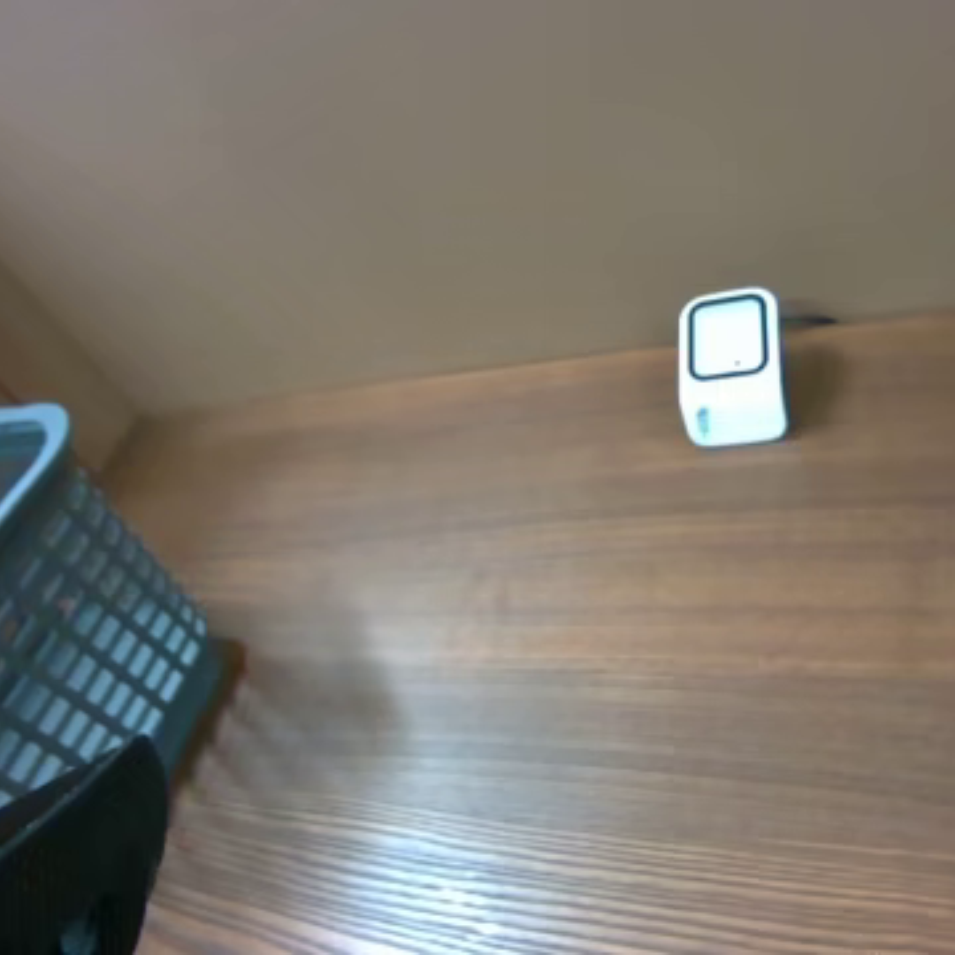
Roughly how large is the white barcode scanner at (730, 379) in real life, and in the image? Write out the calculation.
Actual size ~ 13.9 cm
Opposite edges: (723, 292), (736, 443)
Size in the image = sqrt((736 - 723)**2 + (443 - 292)**2) = 152 px
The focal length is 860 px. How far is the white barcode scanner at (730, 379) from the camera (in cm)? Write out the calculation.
Distance = focal length * actual size / size in the image = 860 * 13.9 / 152 = 78.6 cm
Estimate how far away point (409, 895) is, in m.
0.605
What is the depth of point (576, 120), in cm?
74.6
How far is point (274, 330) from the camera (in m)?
1.015
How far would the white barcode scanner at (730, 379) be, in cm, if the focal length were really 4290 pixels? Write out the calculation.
Distance = focal length * actual size / size in the image = 4290 * 13.9 / 152 = 392.3 cm
